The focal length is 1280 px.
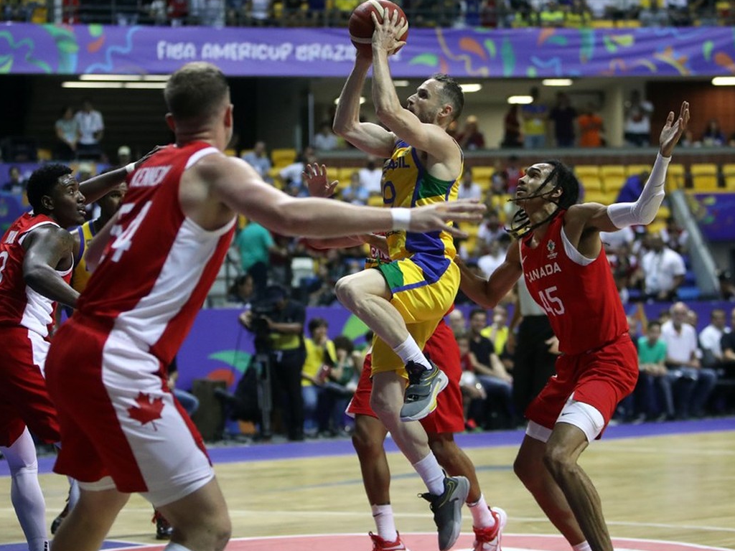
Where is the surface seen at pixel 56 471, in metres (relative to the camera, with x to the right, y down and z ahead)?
(-1.12, 0.71, 4.60)

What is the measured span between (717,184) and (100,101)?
1321 cm

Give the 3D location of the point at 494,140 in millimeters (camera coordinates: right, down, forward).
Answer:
(3127, -3340, 31649)

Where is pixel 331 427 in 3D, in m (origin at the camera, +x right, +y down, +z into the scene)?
(-0.45, 1.90, 16.06)

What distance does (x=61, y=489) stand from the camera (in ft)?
36.5

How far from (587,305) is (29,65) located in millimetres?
17271

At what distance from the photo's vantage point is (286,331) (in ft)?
49.9

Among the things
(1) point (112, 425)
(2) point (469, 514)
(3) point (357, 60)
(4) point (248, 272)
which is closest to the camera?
(1) point (112, 425)

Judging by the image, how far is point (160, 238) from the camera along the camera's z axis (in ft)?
14.1

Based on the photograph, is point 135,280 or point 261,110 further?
point 261,110

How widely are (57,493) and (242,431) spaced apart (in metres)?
5.42

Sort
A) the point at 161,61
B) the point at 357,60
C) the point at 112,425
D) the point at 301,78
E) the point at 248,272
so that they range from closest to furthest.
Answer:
the point at 112,425
the point at 357,60
the point at 248,272
the point at 161,61
the point at 301,78

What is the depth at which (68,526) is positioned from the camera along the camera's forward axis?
15.5ft

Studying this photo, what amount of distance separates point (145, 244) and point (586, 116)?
2433cm

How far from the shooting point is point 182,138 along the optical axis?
4.47m

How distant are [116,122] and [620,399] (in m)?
23.0

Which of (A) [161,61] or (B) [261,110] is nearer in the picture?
(A) [161,61]

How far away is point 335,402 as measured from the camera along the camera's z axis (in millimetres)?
16197

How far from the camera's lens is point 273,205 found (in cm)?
418

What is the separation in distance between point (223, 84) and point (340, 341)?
11715 millimetres

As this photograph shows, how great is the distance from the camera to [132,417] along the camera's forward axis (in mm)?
4210

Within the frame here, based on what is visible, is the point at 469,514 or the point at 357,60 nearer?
the point at 357,60

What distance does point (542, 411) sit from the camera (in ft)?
21.4
